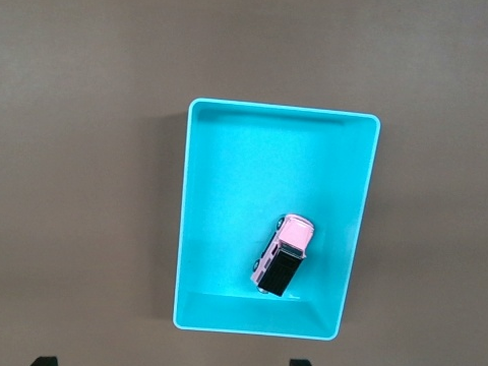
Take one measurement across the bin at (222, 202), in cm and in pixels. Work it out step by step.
True size: about 26.3 cm
Opposite edges: (181, 213), (360, 226)
Apparent size = sqrt((360 - 181)^2 + (226 - 213)^2) = 179 px
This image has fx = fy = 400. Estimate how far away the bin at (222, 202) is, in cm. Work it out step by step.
Depth = focal length * true size / apparent size = 400 * 26.3 / 179 = 58.8 cm
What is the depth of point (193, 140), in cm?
58.8
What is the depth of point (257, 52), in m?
0.558
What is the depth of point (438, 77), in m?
0.567
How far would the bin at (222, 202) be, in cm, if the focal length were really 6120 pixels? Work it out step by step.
Depth = focal length * true size / apparent size = 6120 * 26.3 / 179 = 899.2 cm
